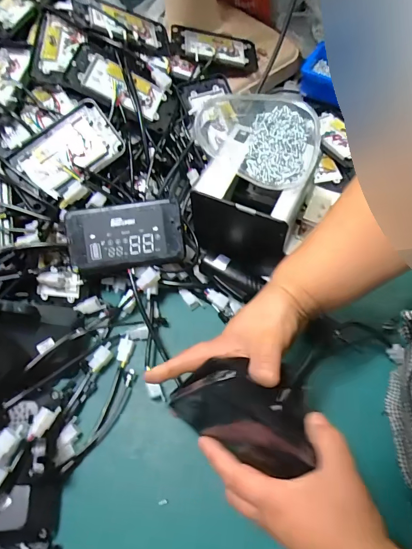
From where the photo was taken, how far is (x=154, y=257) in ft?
1.61

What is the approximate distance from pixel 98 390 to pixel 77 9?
22.62 inches

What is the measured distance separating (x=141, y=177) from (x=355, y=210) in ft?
1.08

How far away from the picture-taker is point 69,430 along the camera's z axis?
0.45m

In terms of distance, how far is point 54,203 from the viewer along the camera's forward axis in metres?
0.51

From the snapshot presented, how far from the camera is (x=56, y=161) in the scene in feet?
1.65

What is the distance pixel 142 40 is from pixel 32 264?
400mm

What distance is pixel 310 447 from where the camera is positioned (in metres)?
0.29

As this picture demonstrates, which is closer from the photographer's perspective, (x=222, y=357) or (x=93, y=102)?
(x=222, y=357)

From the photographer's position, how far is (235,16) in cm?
78.4

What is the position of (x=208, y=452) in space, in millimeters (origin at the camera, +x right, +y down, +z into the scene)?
(2, 155, 320)

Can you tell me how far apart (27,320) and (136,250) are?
0.16 m

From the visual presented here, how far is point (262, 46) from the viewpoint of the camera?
712 millimetres

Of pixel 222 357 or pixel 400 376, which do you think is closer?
pixel 222 357

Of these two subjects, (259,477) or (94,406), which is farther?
(94,406)

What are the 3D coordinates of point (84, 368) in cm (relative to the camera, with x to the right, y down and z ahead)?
(-16.2, 12.6, 48.9)

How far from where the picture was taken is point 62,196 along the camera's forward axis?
1.634 ft

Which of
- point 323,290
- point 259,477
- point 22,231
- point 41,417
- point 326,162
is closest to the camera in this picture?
point 259,477

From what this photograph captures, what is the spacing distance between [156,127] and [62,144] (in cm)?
13.7

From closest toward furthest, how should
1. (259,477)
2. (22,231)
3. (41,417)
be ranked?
1. (259,477)
2. (41,417)
3. (22,231)

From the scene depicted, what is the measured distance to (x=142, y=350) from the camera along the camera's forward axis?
0.50 m

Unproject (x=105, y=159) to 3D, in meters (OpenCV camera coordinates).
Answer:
(-0.139, -0.159, 0.509)

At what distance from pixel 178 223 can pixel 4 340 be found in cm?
25.7
